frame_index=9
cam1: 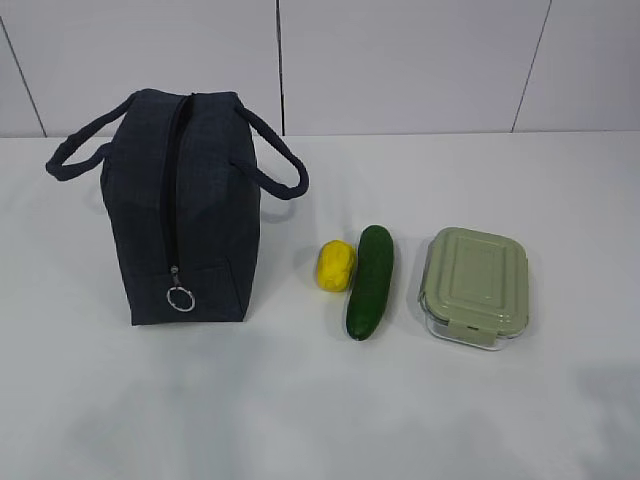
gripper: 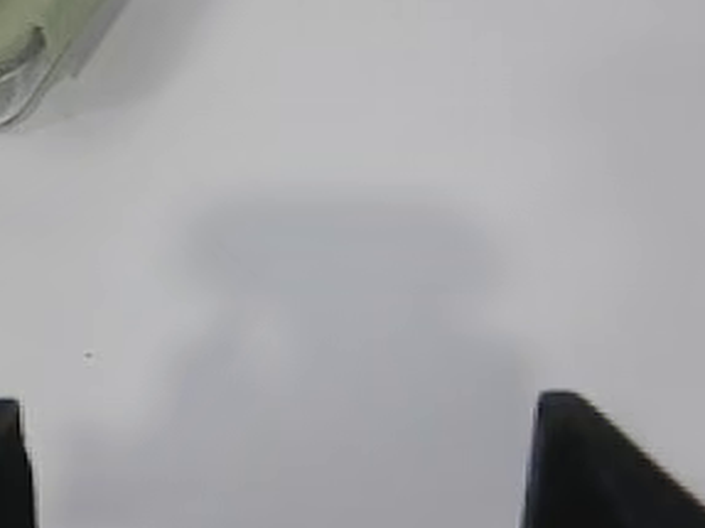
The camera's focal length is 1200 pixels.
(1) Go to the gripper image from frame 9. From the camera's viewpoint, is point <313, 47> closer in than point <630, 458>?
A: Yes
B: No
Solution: B
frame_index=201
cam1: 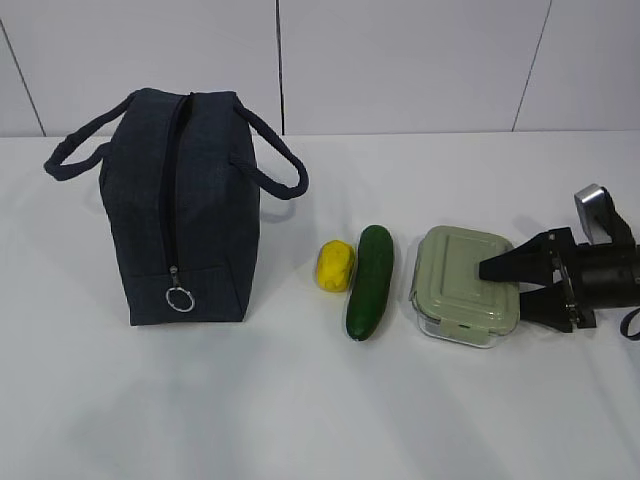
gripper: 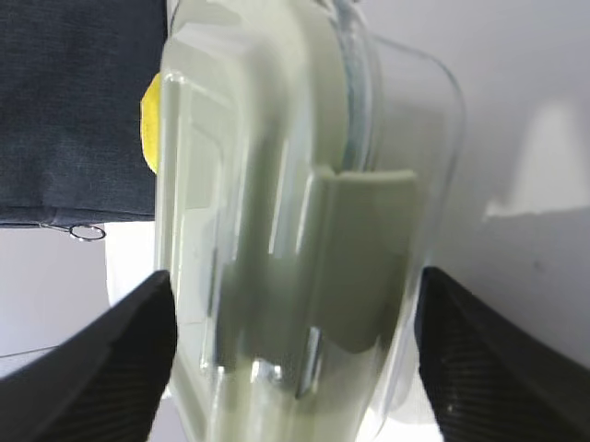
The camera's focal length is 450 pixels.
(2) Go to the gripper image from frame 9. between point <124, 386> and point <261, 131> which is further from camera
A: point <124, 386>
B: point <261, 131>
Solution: B
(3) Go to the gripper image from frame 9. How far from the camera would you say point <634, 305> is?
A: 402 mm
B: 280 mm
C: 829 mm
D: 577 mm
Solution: A
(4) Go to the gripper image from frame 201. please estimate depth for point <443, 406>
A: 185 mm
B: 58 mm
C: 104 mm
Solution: C
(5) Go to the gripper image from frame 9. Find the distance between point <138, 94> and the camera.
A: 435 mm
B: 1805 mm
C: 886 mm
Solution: A
